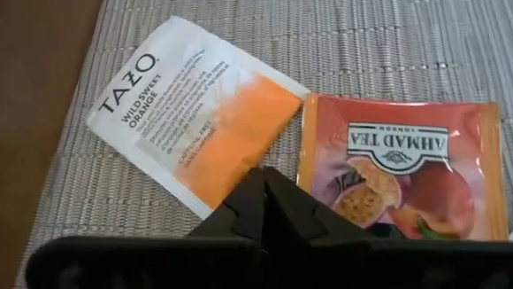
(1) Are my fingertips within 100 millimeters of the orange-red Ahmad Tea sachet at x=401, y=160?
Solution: Yes
